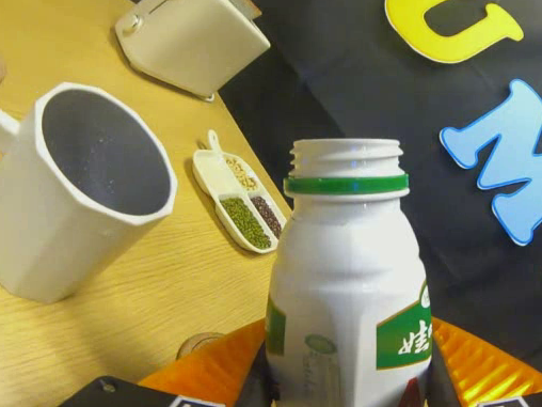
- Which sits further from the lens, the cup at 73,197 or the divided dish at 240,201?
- The divided dish.
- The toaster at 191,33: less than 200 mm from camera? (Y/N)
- N
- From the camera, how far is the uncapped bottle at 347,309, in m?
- It's 0.096 m away.
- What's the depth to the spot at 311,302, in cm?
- Somewhere near 10.0 cm.
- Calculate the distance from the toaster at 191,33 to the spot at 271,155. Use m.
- I'd say 0.372 m.
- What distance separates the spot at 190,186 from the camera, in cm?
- About 37.1 cm from the camera.
